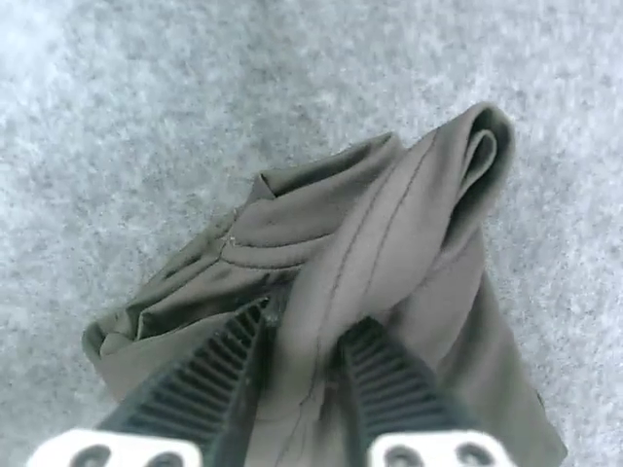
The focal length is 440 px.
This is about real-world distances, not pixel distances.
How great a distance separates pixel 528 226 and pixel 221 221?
12.3 cm

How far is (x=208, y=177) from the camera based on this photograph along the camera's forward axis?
0.522ft

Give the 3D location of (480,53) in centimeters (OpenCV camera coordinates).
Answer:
(5.9, -6.6, 16.2)

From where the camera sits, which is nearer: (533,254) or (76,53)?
(76,53)

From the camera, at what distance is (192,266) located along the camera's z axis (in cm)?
15.3

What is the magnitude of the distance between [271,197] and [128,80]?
62 millimetres

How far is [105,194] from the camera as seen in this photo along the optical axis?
6.14 inches

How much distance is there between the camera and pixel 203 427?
0.08 m

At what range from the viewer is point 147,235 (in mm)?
161

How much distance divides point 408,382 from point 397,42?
0.12 meters

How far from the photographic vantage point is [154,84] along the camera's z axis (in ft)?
0.49

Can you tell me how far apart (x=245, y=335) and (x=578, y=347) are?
161mm

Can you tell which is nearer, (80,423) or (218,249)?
(218,249)

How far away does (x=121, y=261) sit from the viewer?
0.531ft

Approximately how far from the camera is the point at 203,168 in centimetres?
15.8

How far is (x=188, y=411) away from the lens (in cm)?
8.5

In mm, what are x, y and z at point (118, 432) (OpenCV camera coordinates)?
(-35, 35, 77)

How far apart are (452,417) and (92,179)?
13.7 centimetres

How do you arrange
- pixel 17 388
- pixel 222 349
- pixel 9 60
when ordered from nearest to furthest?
pixel 222 349 < pixel 9 60 < pixel 17 388

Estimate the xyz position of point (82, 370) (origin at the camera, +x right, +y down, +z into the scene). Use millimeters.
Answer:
(-92, 52, 169)

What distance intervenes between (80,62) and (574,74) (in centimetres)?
17.9

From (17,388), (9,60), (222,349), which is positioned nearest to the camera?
(222,349)

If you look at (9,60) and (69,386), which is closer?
(9,60)
